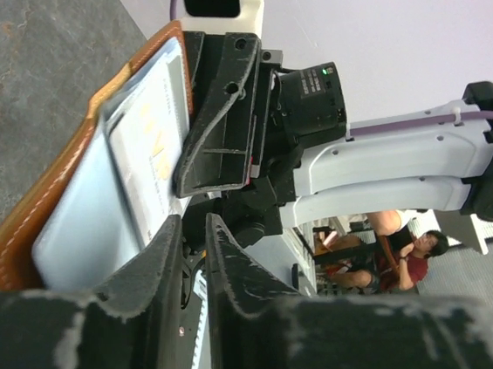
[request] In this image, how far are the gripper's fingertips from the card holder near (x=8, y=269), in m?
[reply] about 0.073 m
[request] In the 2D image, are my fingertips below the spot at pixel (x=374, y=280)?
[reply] no
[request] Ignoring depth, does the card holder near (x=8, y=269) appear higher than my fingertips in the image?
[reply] no
